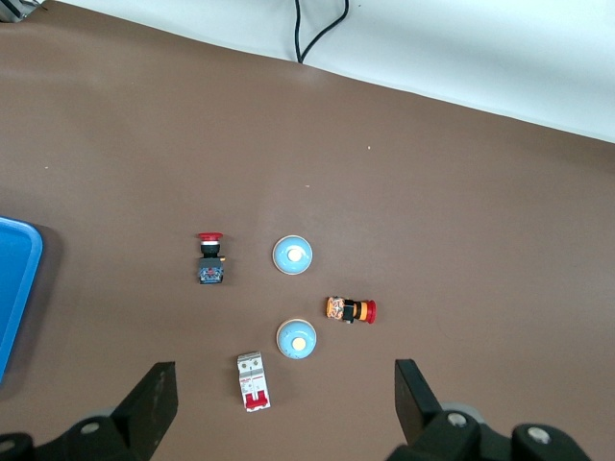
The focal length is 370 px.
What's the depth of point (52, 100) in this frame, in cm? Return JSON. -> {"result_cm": 57.3}
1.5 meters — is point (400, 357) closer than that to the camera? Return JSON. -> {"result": true}
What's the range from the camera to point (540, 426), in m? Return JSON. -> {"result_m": 0.098}
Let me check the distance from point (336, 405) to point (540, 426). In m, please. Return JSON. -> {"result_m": 0.566}
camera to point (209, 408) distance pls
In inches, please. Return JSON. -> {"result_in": 23.0}
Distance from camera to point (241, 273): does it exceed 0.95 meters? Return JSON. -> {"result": false}
